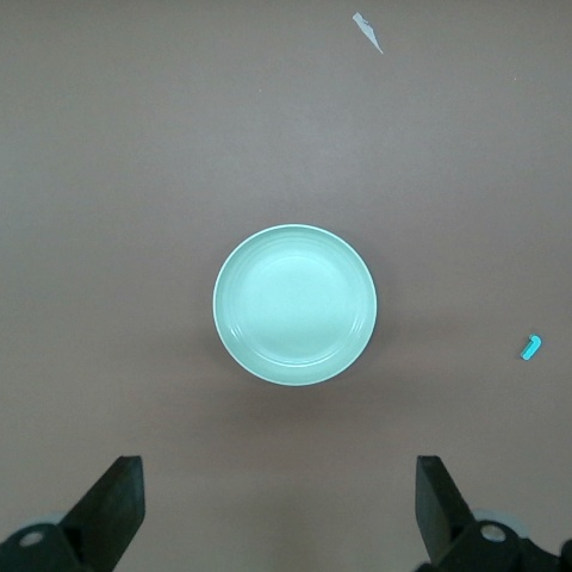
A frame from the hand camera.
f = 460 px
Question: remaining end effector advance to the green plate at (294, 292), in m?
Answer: 0.415m.

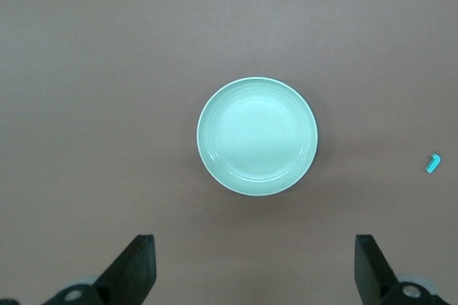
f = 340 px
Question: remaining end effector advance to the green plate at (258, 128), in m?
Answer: 0.410m.

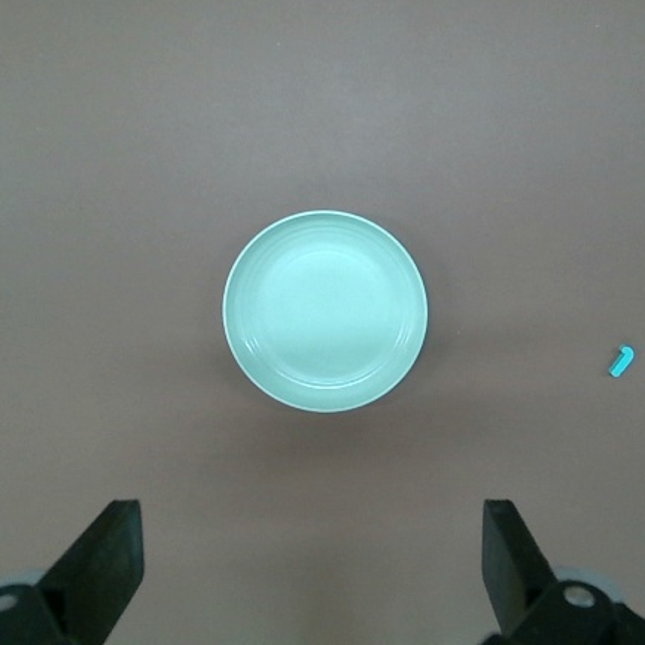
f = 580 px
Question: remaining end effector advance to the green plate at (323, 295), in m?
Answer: 0.415m.

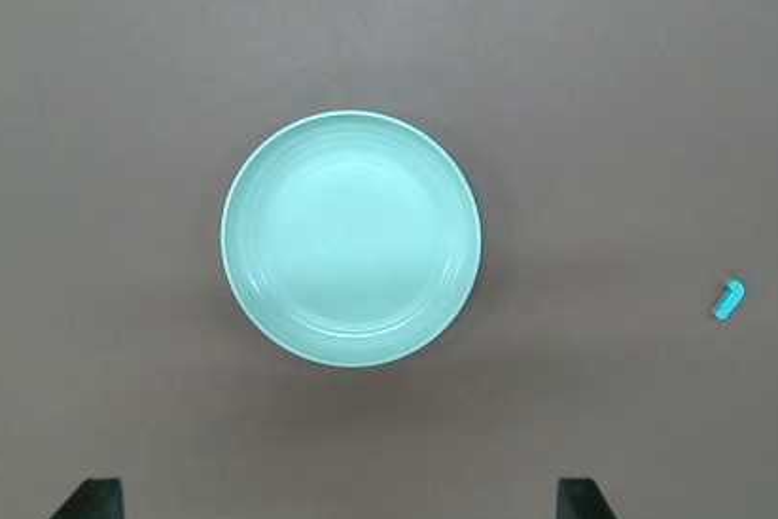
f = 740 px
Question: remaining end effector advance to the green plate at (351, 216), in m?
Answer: 0.415m.

